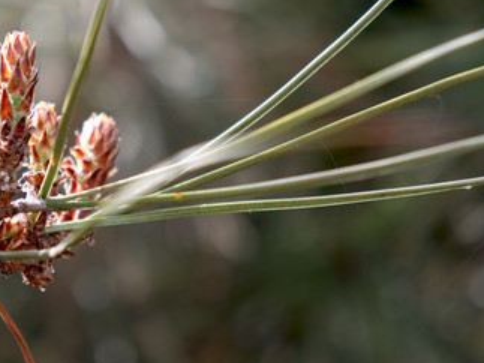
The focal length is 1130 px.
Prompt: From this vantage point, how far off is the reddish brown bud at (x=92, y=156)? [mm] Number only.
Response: 180

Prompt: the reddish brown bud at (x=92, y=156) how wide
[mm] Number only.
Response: 8

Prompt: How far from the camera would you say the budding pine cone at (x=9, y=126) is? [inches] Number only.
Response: 6.4

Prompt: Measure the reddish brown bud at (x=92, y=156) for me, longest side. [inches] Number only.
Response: 0.7

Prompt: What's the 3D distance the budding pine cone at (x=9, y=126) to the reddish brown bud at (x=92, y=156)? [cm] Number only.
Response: 2.1

